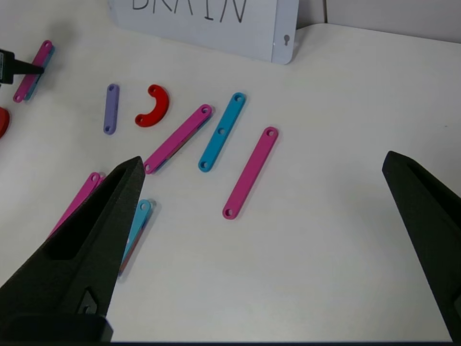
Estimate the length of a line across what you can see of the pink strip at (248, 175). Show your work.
Actual span: about 13.1 cm
Endpoints: (227, 219), (273, 127)
Apparent span = sqrt((273 - 227)^2 + (219 - 127)^2) = 103 px
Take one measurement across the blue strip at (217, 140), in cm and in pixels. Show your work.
Actual span: about 11.9 cm
Endpoints: (202, 171), (242, 93)
Apparent span = sqrt((242 - 202)^2 + (171 - 93)^2) = 88 px
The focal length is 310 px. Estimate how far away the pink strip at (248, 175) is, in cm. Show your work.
Distance = focal length * actual span / apparent span = 310 * 13.1 / 103 = 39.4 cm
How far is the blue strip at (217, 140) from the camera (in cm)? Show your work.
Distance = focal length * actual span / apparent span = 310 * 11.9 / 88 = 41.9 cm
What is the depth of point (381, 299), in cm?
31.8
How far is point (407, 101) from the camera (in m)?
0.362
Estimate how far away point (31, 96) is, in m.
0.577
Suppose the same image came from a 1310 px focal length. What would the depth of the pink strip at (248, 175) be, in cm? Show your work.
Distance = focal length * actual span / apparent span = 1310 * 13.1 / 103 = 166.6 cm
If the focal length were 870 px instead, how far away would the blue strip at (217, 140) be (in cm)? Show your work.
Distance = focal length * actual span / apparent span = 870 * 11.9 / 88 = 117.6 cm
